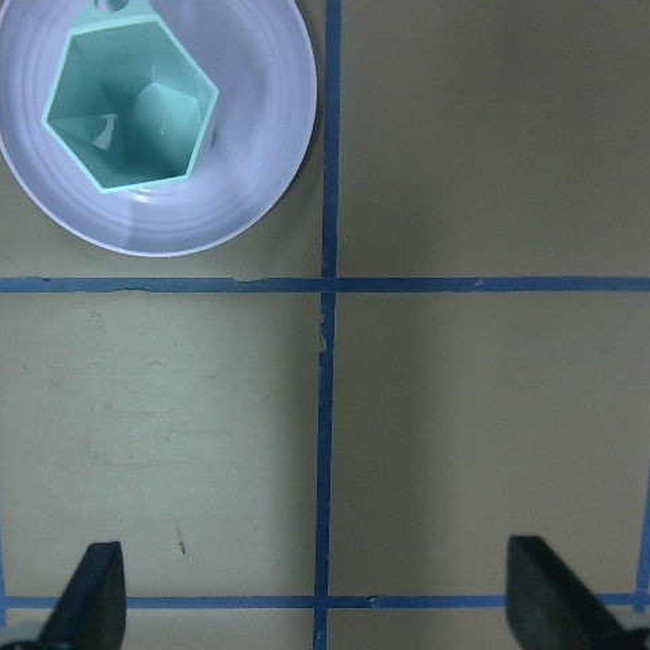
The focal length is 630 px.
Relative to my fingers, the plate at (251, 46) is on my left.
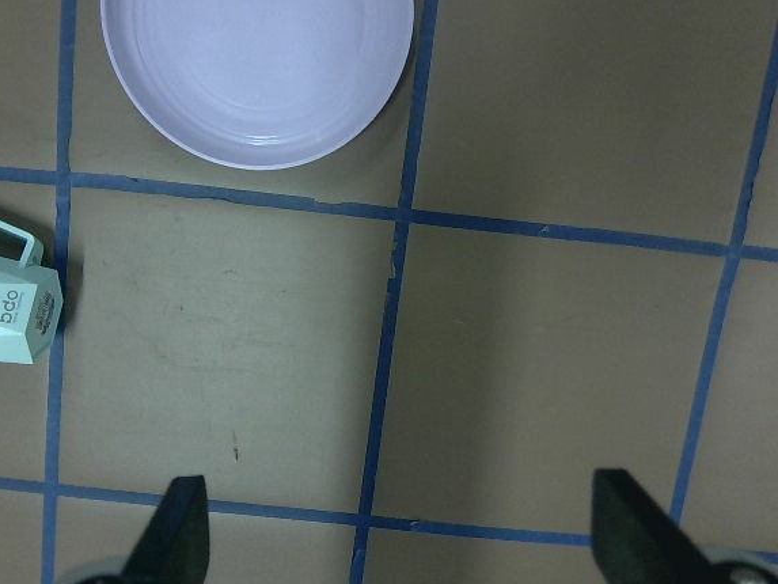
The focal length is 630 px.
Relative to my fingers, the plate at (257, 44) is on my left.
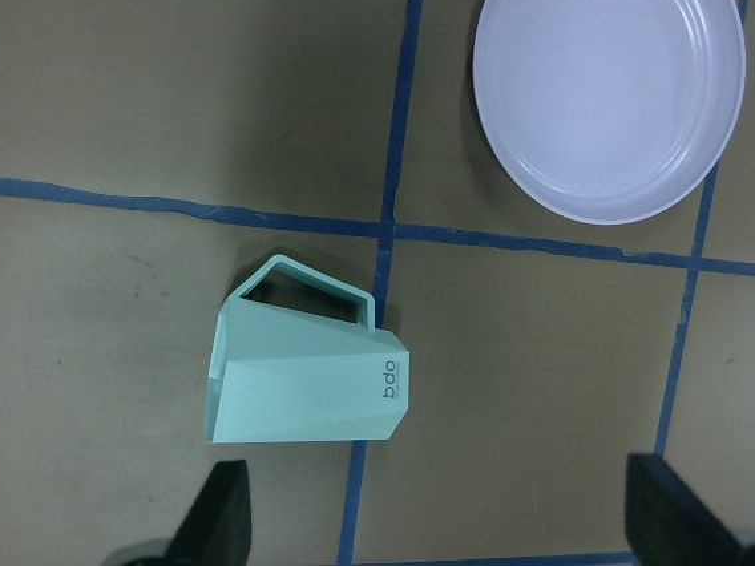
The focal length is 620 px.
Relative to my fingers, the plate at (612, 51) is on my right.
